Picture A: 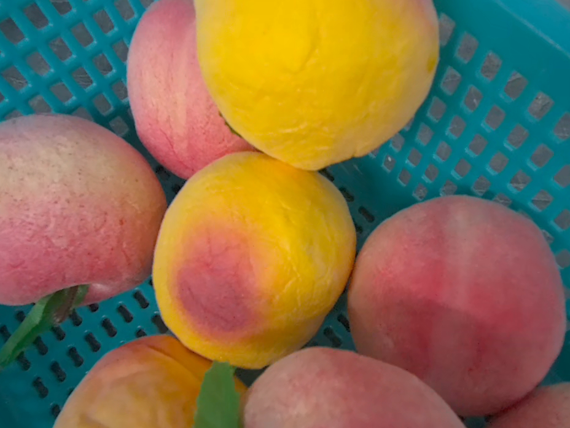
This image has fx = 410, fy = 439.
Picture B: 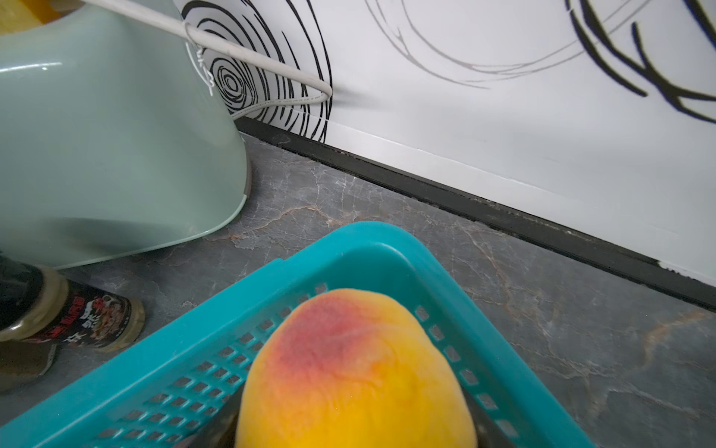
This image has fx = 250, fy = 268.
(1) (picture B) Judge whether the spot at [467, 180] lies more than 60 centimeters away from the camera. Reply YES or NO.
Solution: NO
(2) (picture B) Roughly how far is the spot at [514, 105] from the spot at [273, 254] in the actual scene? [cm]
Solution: about 25.5 centimeters
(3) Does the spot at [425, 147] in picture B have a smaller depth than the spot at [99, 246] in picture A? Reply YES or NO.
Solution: NO
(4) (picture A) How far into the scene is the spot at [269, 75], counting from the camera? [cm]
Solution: about 11.1 centimeters
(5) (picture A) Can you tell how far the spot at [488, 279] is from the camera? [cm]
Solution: about 12.1 centimeters
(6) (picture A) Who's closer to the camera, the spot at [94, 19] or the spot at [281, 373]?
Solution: the spot at [281, 373]
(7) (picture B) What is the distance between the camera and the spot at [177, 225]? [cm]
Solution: about 21.0 centimeters
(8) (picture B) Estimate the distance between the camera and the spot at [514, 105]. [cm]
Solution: about 22.4 centimeters
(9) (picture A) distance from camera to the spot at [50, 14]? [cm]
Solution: about 18.7 centimeters
